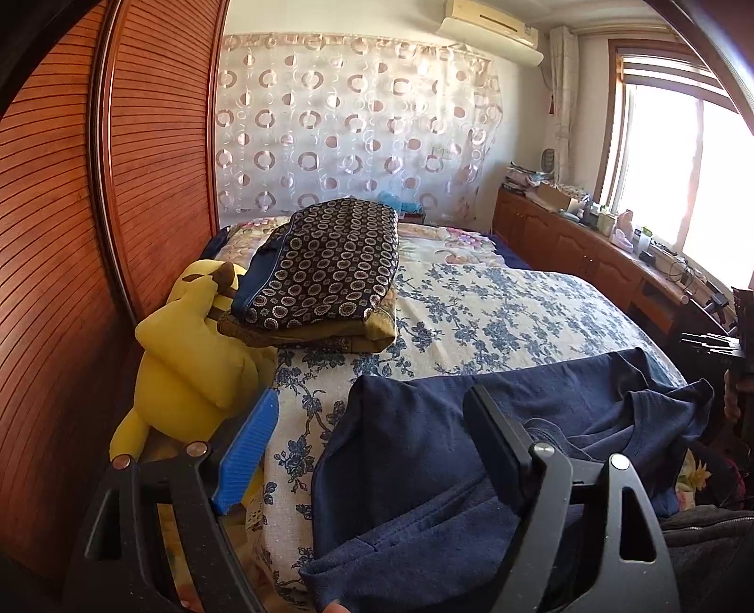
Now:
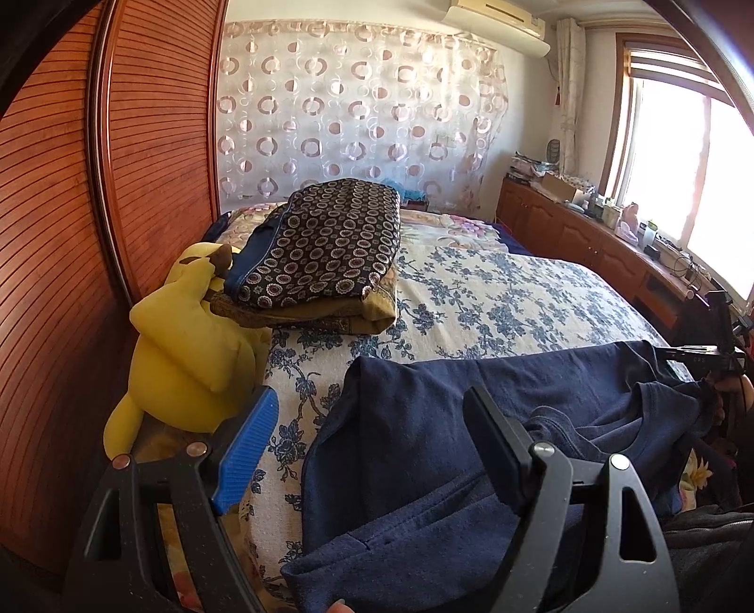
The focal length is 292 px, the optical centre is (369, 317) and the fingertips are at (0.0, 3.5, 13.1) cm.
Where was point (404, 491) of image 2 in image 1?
[406, 499]
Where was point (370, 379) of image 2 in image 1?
[372, 396]
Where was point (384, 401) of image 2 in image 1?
[386, 416]
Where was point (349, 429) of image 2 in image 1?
[354, 444]
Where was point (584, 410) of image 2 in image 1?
[576, 419]
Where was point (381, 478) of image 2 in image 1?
[384, 488]
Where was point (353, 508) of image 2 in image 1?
[358, 516]
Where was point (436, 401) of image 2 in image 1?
[434, 415]
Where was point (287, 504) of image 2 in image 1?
[298, 514]
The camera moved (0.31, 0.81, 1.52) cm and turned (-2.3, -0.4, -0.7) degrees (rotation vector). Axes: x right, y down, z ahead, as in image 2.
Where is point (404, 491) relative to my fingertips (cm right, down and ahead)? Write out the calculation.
Match in image 1: (406, 499)
Lens distortion: too large to triangulate
Estimated depth ~ 15.7 cm
Right of the camera ~ 2.2 cm
Down from the camera ~ 10.8 cm
From the fingertips = (right, down, depth) - fingertips = (2.2, 10.8, 15.7) - (0.0, 3.5, 13.1) = (2.2, 7.3, 2.6) cm
Would closing now pinch that exact spot? no
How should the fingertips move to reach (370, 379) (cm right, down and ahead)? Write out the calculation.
Match in image 1: (372, 396)
Lens distortion: small
With the camera's turn undone = (372, 396) rotated by (2.3, 0.4, 0.7) degrees = (373, 384)
Parallax in y = 384 - 379 = 5 px, too small to triangulate
Estimated depth ~ 21.7 cm
Right of the camera = (x - centre x) * depth / focal length = (370 - 369) * 21.7 / 292 = 0.1 cm
Down from the camera = (y - centre y) * depth / focal length = (379 - 317) * 21.7 / 292 = 4.6 cm
From the fingertips = (right, down, depth) - fingertips = (0.1, 4.6, 21.7) - (0.0, 3.5, 13.1) = (0.1, 1.1, 8.6) cm
Would closing now pinch that exact spot? no
